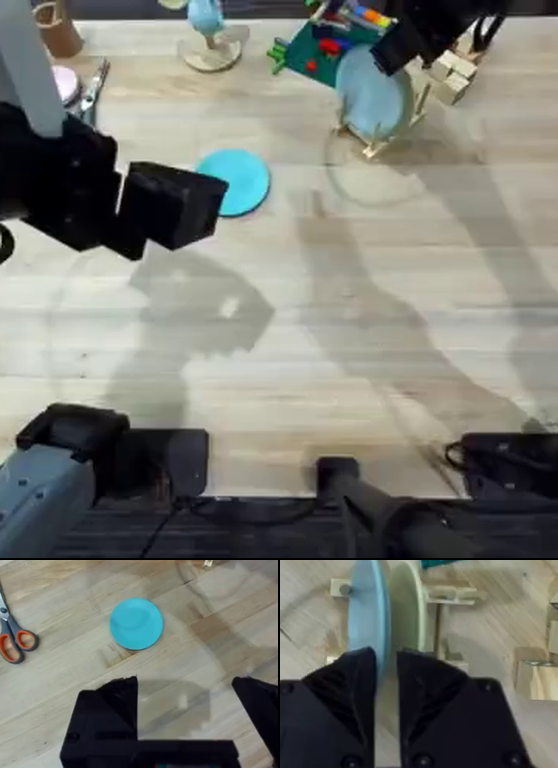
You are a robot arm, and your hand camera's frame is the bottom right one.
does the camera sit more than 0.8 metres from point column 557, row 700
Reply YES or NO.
NO.
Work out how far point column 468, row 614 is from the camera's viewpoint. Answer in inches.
I'd estimate 13.6 inches.
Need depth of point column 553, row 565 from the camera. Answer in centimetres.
Around 35.1 centimetres.
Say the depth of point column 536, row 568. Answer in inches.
Around 13.7 inches.
